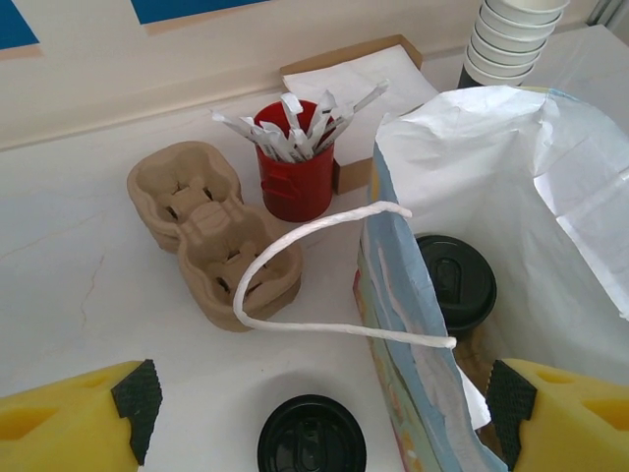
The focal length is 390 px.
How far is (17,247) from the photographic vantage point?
479 millimetres

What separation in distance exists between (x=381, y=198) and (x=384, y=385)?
0.229 meters

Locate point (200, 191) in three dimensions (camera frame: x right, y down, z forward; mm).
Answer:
(-133, -51, 448)

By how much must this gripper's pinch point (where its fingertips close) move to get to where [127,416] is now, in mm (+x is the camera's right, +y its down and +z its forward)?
(-41, 4, -12)

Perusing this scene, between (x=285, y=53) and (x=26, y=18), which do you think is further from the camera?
(x=285, y=53)

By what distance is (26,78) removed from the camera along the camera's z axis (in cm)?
51.1

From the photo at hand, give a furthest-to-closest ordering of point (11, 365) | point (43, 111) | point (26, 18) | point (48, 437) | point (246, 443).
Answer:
point (43, 111) → point (26, 18) → point (11, 365) → point (246, 443) → point (48, 437)

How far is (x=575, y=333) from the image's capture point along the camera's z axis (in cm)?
25.7

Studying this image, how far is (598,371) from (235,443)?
30.7 cm

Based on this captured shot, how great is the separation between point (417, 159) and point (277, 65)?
0.427 m

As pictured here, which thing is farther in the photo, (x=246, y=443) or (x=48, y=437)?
(x=246, y=443)

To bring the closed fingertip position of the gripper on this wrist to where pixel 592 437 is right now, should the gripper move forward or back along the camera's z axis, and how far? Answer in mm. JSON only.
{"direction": "back", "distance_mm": 34}

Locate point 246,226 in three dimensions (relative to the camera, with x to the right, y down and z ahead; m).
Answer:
(-0.072, -0.009, 0.404)

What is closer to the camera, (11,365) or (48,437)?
(48,437)

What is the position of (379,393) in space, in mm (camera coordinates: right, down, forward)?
(66, 161, 391)

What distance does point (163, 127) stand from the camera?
58.3cm

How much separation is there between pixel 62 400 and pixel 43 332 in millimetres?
441

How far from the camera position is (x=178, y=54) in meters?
0.548

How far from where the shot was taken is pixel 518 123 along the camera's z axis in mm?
253

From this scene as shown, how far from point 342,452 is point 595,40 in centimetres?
80.0

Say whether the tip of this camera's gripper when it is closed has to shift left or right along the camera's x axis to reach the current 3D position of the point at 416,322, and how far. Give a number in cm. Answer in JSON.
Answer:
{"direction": "right", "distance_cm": 4.7}

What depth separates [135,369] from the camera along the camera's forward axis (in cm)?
8.5

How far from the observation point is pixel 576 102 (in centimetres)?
23.2

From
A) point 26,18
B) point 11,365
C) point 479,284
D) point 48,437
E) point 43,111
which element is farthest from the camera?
point 43,111

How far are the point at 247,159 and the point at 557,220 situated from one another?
407 millimetres

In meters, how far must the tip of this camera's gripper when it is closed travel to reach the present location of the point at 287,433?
0.276

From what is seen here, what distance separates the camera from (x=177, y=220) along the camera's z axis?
427 mm
